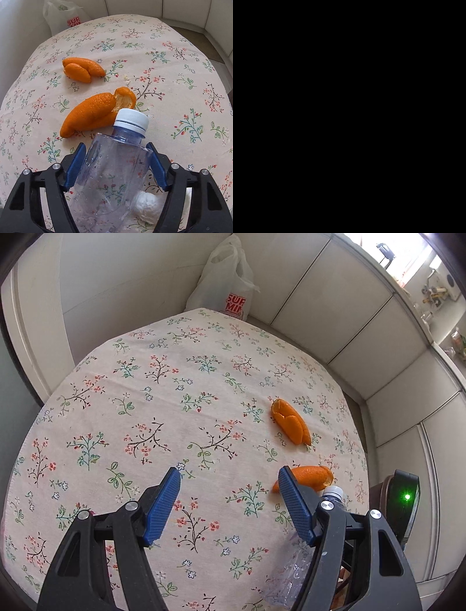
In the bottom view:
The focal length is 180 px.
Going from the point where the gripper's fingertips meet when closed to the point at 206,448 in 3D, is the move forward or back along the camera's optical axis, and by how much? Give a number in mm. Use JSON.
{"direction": "forward", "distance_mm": 85}

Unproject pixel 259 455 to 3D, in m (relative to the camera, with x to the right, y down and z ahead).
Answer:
(0.041, 0.040, 0.240)

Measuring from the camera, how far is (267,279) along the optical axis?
635 mm

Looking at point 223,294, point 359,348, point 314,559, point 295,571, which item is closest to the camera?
point 314,559

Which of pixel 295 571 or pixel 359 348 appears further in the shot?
pixel 359 348

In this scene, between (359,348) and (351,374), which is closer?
(359,348)

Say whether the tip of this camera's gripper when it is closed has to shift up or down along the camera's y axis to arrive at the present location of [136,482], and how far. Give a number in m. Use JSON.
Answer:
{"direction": "down", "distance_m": 0.026}

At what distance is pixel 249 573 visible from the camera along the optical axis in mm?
158

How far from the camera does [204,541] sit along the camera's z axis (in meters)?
0.163

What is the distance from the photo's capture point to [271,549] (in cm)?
18.2

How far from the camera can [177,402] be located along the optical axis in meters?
0.229

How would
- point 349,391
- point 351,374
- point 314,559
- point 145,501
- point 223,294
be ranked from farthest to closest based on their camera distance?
1. point 349,391
2. point 351,374
3. point 223,294
4. point 145,501
5. point 314,559

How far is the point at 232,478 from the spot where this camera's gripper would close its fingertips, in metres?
0.085

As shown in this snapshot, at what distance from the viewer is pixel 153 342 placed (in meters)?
0.266

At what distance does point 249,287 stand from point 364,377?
2.789 feet

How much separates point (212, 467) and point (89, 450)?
0.488 ft

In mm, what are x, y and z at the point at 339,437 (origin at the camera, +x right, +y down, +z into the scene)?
(231, 26, 329)

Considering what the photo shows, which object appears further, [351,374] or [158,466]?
[351,374]

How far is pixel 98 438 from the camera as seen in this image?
0.549 ft

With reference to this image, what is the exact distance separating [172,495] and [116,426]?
13.8 cm

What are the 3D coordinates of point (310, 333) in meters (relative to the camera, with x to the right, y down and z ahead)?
(0.432, -0.493, 0.799)

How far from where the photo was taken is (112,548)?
0.394 ft

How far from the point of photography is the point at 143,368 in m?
0.234

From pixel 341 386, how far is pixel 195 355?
41.70 inches

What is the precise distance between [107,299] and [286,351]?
0.465 meters

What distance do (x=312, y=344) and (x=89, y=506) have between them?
1082mm

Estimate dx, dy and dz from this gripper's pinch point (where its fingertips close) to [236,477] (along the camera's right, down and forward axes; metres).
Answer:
(0.009, 0.029, 0.082)
